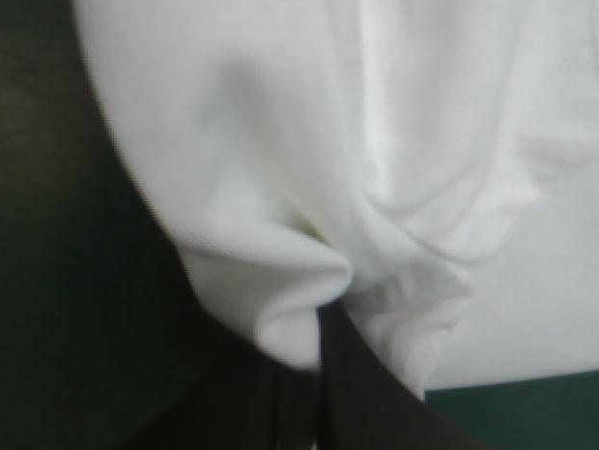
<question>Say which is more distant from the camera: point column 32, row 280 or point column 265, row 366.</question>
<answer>point column 32, row 280</answer>
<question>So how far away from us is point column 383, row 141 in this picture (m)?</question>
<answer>0.102</answer>
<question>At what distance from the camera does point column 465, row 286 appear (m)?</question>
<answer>0.114</answer>
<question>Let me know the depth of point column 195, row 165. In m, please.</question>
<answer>0.096</answer>
